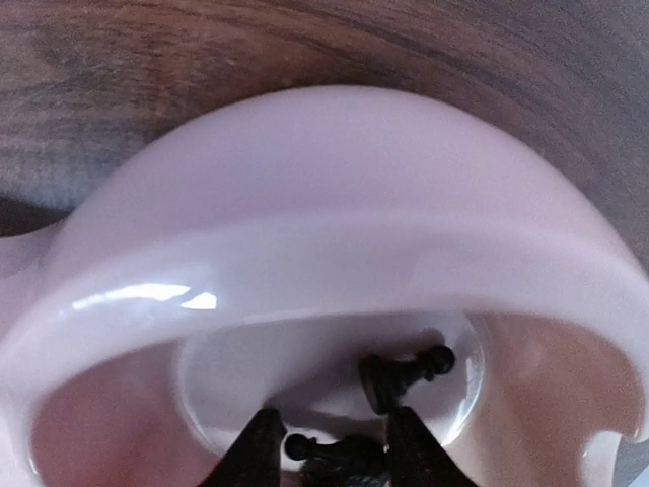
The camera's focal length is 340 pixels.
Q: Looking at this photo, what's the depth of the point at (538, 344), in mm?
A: Close to 68 mm.
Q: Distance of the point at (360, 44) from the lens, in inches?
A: Somewhere near 2.5 in.
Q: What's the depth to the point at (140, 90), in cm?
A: I'd say 6.2 cm.
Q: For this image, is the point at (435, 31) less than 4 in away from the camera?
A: yes
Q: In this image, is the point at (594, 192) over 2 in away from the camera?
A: yes
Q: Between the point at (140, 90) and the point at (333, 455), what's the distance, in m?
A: approx 0.104 m
